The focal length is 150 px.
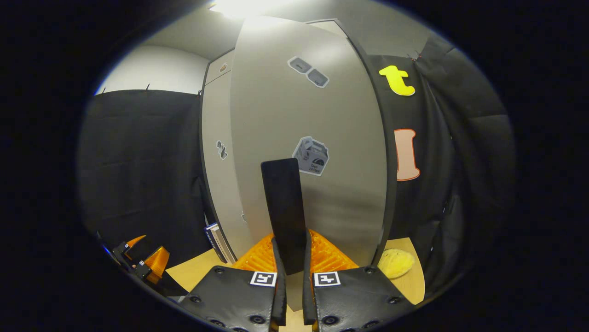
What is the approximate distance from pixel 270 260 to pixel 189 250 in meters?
1.20

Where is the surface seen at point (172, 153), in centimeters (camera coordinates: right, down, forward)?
(-84.8, -12.5, 76.5)

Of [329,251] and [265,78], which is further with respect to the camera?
[265,78]

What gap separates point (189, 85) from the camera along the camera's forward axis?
1452mm

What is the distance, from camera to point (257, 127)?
143 mm

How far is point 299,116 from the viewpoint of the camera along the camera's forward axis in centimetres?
14.4

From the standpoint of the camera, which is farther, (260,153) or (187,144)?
(187,144)

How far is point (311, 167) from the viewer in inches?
5.78

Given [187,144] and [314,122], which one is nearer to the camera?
[314,122]

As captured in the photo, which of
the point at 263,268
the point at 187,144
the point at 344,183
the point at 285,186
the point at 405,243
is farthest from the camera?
the point at 187,144

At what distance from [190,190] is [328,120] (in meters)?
1.08

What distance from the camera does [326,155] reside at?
148 mm

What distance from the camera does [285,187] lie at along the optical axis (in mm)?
114

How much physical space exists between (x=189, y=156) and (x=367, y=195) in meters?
1.12

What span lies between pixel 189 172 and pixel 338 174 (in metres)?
1.07

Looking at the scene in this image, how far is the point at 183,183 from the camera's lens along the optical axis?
0.82 metres

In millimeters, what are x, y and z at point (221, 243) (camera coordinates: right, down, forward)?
(-268, 305, 430)

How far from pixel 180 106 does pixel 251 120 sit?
1.14m

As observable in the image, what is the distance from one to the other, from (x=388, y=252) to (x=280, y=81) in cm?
65.3

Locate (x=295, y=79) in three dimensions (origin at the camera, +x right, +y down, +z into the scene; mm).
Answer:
(0, -115, 140)

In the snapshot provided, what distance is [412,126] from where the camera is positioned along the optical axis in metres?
0.55

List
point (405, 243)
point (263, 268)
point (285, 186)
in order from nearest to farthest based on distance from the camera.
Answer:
point (263, 268), point (285, 186), point (405, 243)

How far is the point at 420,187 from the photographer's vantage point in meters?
0.56
